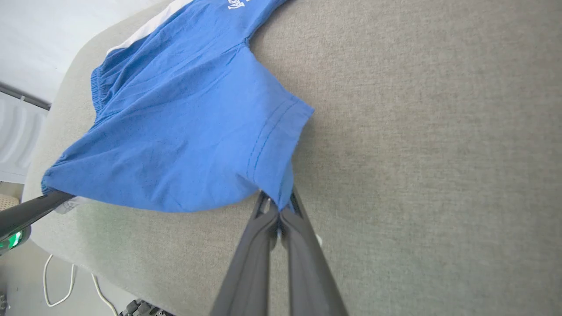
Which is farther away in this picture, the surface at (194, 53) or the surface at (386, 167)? The surface at (194, 53) is more distant.
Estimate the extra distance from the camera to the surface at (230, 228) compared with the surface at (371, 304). Around 2.1 in, I think.
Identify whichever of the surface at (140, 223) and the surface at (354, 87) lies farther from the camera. The more distant is the surface at (140, 223).
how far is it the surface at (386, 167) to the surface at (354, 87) Looks like 2.7 in.
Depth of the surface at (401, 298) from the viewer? About 5.3 in from the camera.
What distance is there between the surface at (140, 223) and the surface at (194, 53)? Just about 8.0 in.
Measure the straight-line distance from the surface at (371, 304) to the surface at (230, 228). Roughly 4.7 in.
